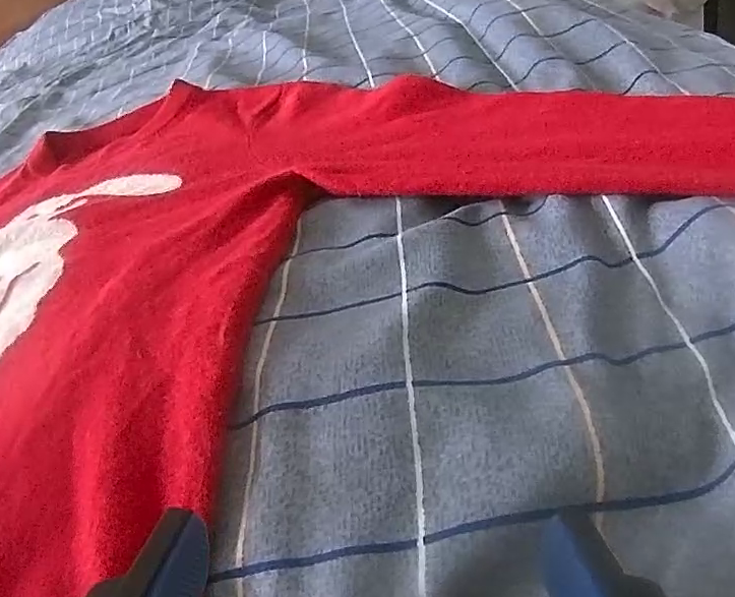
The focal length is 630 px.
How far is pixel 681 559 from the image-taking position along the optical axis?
0.403 ft

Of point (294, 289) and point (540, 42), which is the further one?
point (540, 42)

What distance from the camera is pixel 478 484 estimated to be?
15.0cm

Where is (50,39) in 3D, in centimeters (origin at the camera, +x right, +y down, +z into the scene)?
(-76.6, -64.7, 129.4)

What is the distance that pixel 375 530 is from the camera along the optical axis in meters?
0.146

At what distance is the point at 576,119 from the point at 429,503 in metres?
0.230

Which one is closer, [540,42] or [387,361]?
[387,361]

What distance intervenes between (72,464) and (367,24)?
0.531 m

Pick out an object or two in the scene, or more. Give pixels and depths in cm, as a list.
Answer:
- red sweater [40, 392]: 21.1 cm
- blue-grey checked bed [619, 392]: 16.7 cm

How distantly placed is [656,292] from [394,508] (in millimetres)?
120

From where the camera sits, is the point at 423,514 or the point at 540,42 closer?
the point at 423,514

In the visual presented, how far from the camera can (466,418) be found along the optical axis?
16.7cm

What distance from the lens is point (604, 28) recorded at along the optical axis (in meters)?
0.390

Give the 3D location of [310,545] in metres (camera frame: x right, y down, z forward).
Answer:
(-0.014, 0.061, 0.146)

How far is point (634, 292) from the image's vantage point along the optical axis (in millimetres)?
203

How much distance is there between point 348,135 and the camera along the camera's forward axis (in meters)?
0.345

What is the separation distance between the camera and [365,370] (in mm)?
188

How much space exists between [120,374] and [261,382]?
5.5 centimetres
